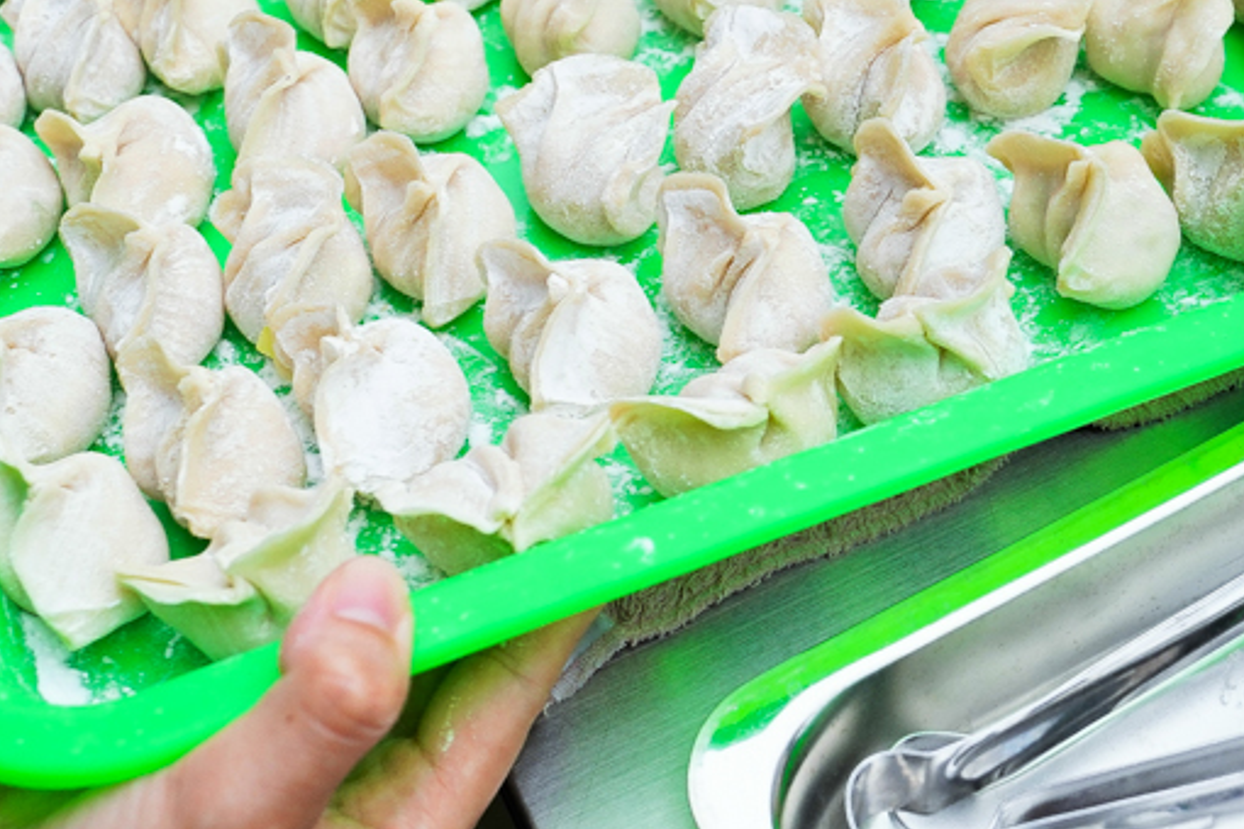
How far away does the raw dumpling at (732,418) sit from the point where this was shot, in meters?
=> I'd estimate 0.448 metres.
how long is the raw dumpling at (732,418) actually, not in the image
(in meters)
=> I'd put the raw dumpling at (732,418) at 0.047 metres.
